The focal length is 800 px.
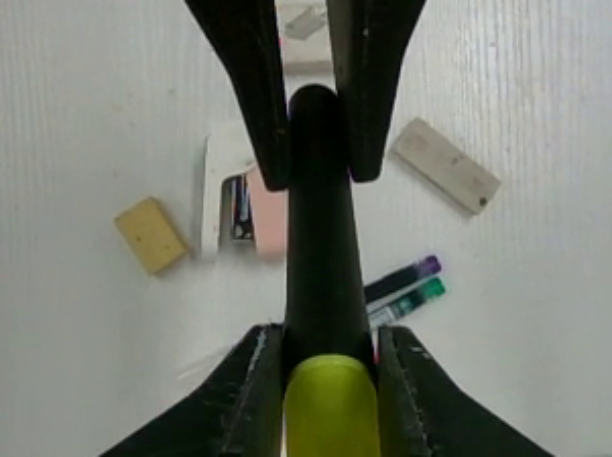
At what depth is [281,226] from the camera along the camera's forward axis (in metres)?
0.375

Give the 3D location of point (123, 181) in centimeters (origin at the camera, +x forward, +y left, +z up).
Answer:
(39.5, 8.9, 2.3)

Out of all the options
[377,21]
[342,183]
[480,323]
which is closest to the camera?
[377,21]

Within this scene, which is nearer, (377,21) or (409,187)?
(377,21)

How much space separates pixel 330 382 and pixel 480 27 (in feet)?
1.032

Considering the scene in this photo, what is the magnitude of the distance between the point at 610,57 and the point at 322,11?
5.91 inches

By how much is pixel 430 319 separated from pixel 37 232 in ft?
0.647

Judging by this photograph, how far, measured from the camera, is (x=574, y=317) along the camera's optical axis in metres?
0.399

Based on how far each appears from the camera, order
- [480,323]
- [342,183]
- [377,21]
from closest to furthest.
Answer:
[377,21], [342,183], [480,323]

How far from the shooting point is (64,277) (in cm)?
39.3

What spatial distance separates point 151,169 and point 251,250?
0.063m

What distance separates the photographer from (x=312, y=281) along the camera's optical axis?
147 millimetres

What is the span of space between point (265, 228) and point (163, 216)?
1.98 inches

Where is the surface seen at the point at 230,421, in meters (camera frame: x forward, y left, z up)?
(0.095, 0.009, -0.023)

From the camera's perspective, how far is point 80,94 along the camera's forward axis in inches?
15.59

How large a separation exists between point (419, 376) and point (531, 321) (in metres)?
0.304

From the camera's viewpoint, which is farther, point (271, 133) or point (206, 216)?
point (206, 216)

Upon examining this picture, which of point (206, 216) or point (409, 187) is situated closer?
point (206, 216)

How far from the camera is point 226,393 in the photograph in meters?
0.106

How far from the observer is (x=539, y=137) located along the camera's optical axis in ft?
1.319

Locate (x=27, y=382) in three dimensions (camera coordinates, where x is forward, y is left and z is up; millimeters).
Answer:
(390, 135, -75)

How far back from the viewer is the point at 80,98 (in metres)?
0.396

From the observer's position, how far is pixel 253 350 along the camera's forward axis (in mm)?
126
